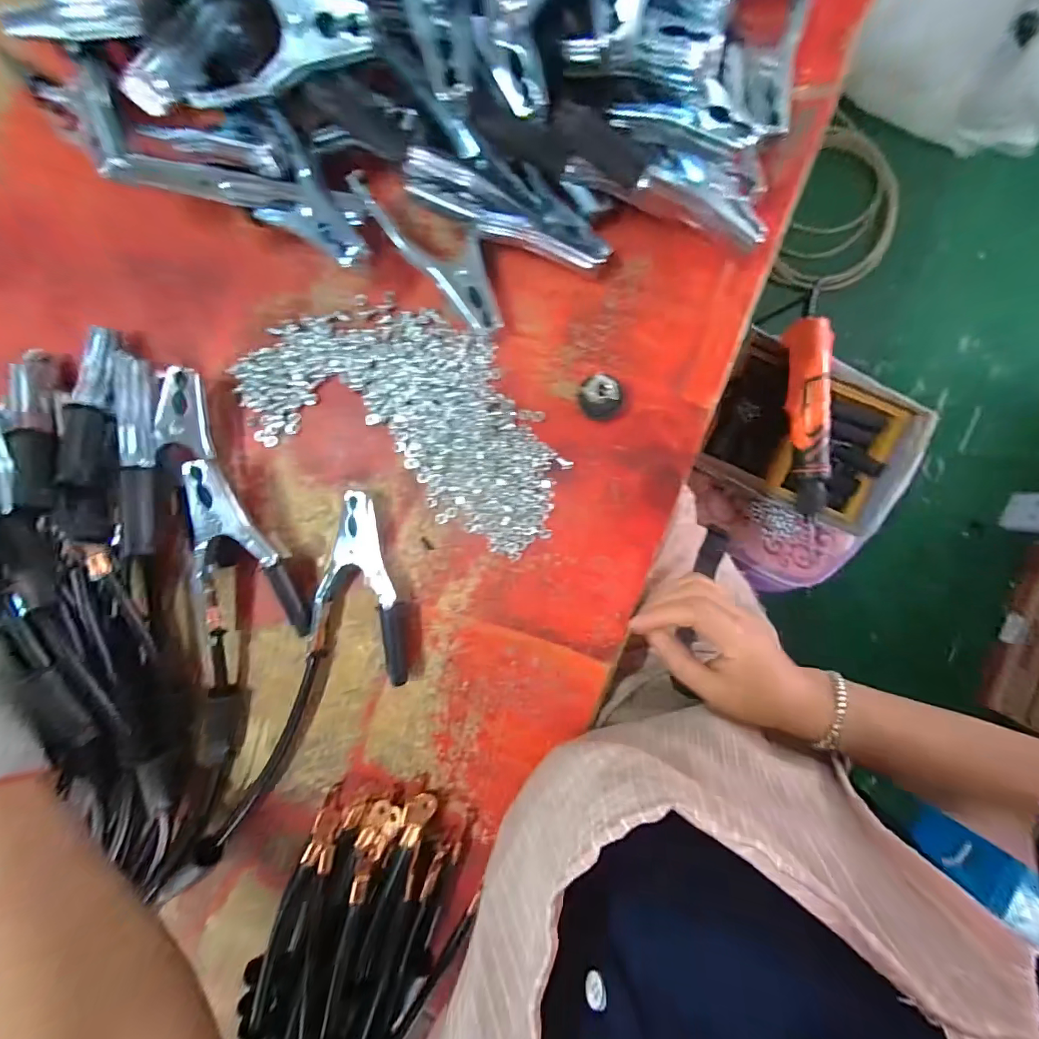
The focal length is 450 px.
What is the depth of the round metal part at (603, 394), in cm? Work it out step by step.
Edges: (576, 397), (625, 397)
Real size ≈ 3.4 cm
Size in the image = 625 − 576 = 49 px
Depth = focal length × real size ÷ size in the image = 450 × 3.4 ÷ 49 = 31.2 cm
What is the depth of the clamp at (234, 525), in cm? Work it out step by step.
Edges: (182, 463), (304, 636)
Real size ≈ 15.7 cm
Size in the image = √((304 − 182)² + (636 − 463)²) = 212 px
Depth = focal length × real size ÷ size in the image = 450 × 15.7 ÷ 212 = 33.3 cm
